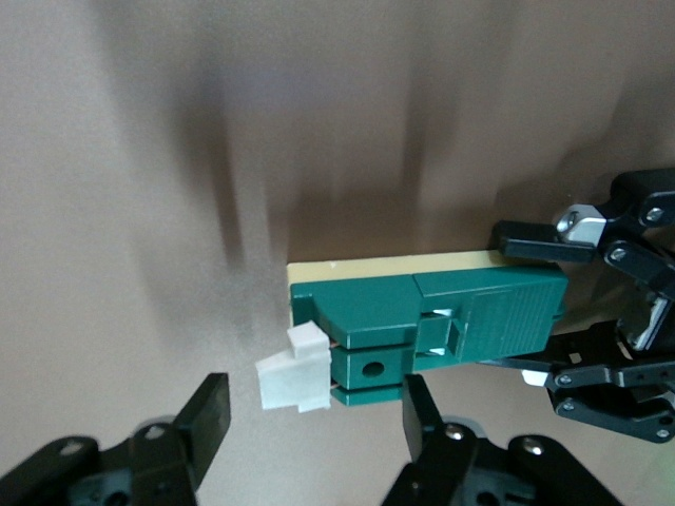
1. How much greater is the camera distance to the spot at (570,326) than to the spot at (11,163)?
8.6 cm.
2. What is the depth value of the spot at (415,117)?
15.3 cm.
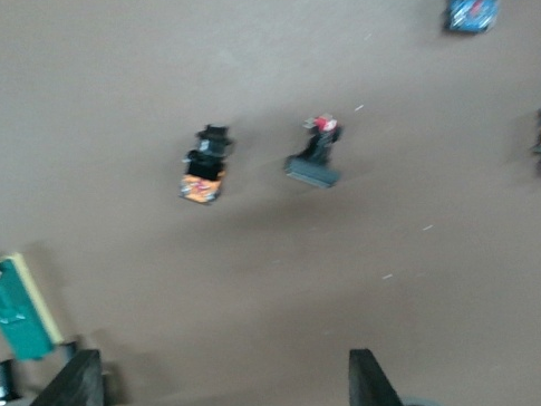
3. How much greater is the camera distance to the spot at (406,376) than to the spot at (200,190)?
7.5 cm.
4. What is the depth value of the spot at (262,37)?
40.7 cm.
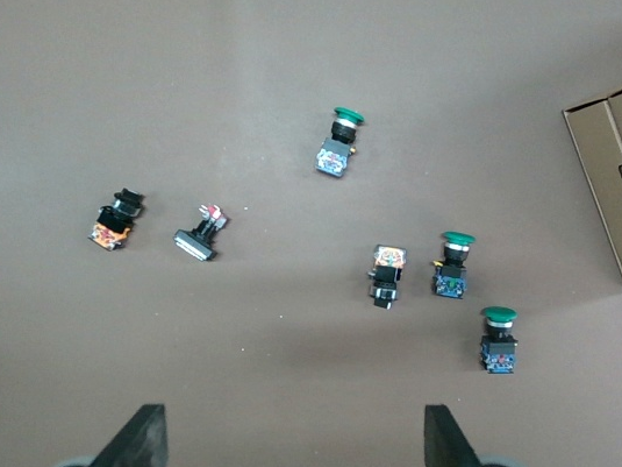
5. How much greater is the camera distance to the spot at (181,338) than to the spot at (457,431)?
45.9 cm.
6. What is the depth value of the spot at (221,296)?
57.8 cm.
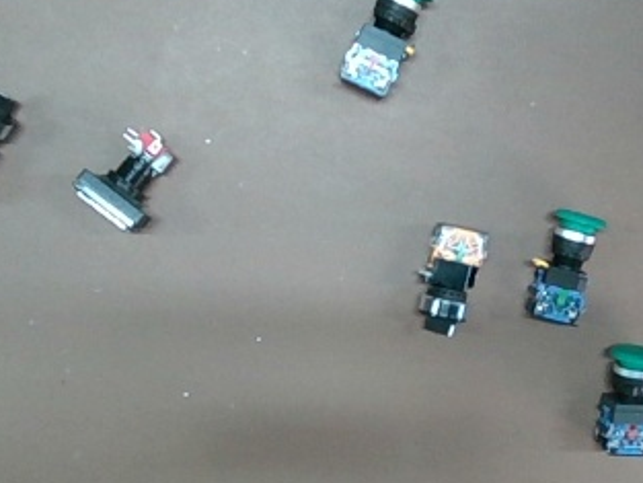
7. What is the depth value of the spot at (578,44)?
55.9 cm.
